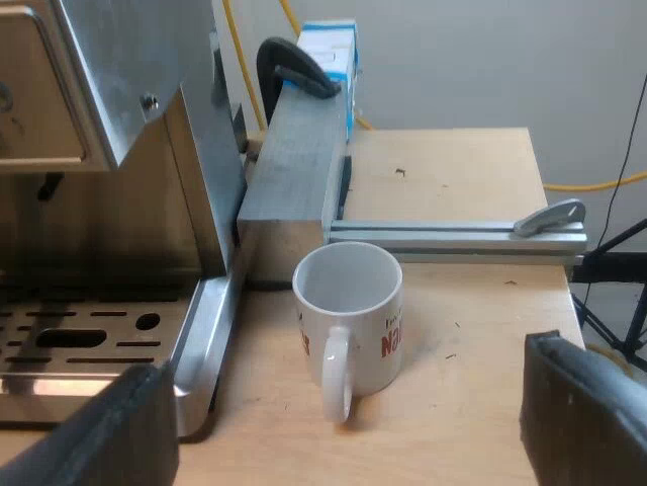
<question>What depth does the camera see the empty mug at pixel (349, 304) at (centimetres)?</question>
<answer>51.5</answer>
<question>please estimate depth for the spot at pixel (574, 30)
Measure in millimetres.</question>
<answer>1149</answer>
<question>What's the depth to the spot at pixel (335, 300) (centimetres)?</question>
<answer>51.0</answer>
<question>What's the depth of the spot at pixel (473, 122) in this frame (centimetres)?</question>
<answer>128.8</answer>
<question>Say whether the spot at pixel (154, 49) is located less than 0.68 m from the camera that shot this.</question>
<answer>Yes.</answer>
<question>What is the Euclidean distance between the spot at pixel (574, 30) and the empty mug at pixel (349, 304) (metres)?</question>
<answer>0.891</answer>
